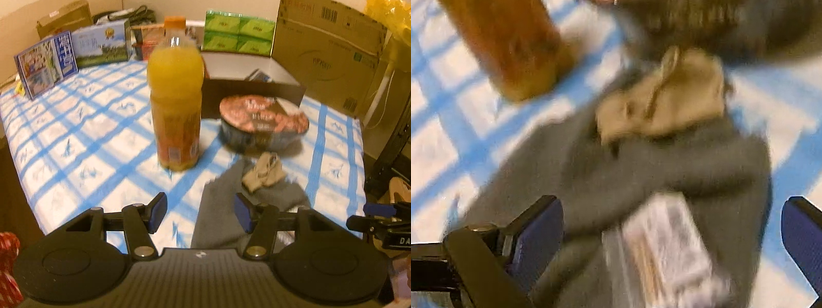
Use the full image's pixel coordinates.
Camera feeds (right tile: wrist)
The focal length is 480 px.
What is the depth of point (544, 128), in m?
0.393
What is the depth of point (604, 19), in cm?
49.8
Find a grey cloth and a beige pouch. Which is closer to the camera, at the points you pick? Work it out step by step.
Grey cloth: pixel (673, 167), depth ≈ 30.6 cm
Beige pouch: pixel (667, 102), depth ≈ 34.2 cm
Compare the depths: 30.6 < 34.2
Answer: grey cloth
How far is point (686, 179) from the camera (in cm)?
29.2
